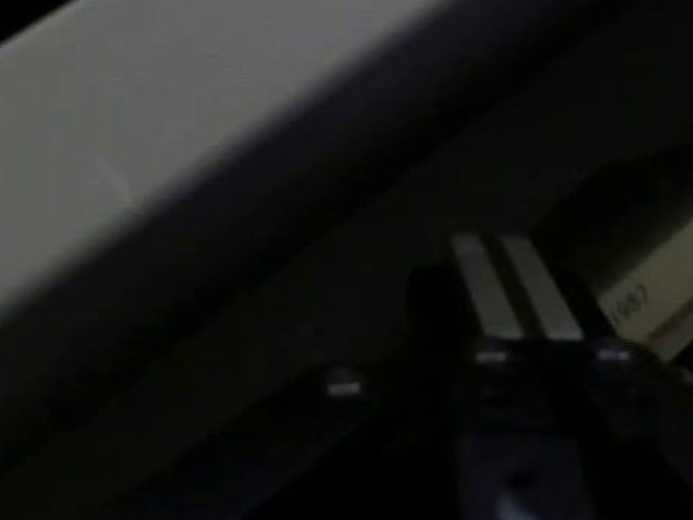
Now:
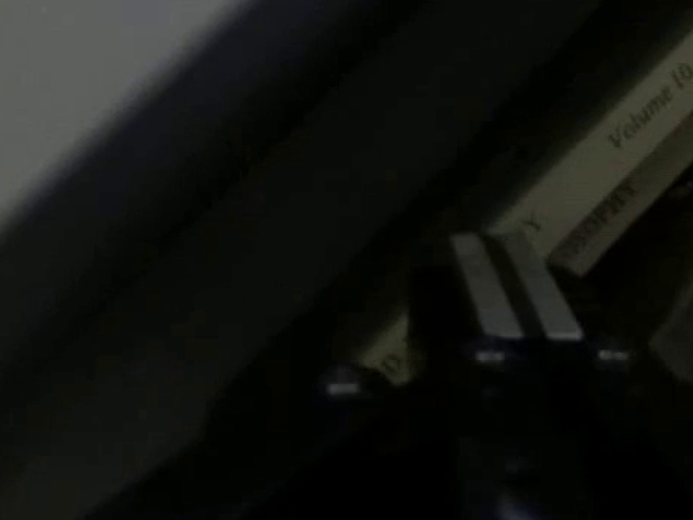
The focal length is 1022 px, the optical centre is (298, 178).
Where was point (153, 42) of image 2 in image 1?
out of view
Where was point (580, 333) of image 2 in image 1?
on the gripper
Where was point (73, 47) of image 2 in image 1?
out of view
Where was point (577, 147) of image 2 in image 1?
hidden
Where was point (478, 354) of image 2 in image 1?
on the gripper
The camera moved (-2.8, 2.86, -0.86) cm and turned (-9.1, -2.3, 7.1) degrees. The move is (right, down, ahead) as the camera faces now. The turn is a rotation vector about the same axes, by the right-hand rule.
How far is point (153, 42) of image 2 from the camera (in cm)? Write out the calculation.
Match in image 1: out of view, so can't triangulate
Depth by eye ~ 11.0 cm
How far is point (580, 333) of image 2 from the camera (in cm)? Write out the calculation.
Match in image 1: it moves with the camera, so can't triangulate
Depth by eye ~ 13.1 cm
